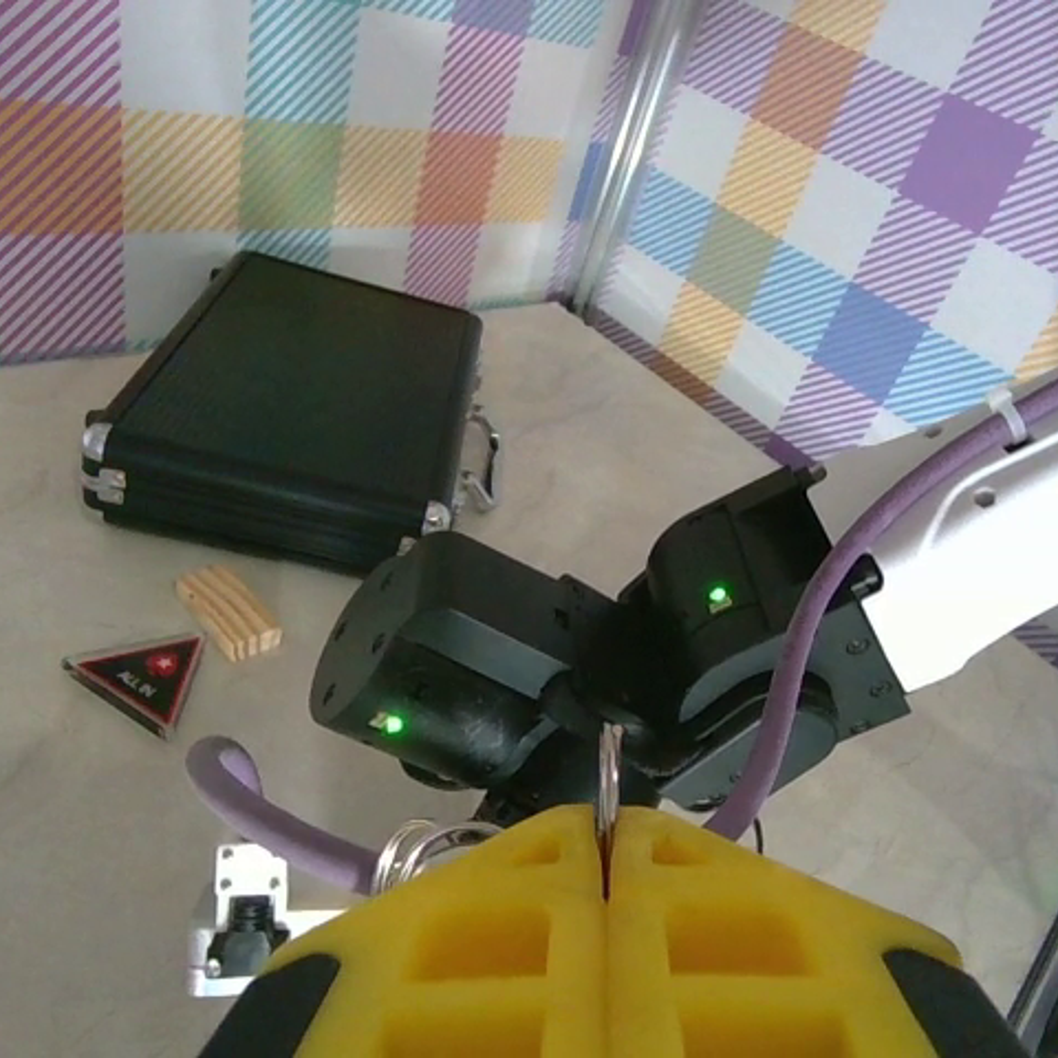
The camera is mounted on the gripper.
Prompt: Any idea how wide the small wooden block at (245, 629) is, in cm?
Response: 3.0 cm

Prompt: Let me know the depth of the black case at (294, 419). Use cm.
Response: 53.8 cm

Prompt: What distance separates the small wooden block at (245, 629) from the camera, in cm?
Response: 46.6 cm

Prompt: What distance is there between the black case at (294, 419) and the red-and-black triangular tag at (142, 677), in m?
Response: 0.184 m

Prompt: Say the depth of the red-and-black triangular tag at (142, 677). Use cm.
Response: 42.9 cm

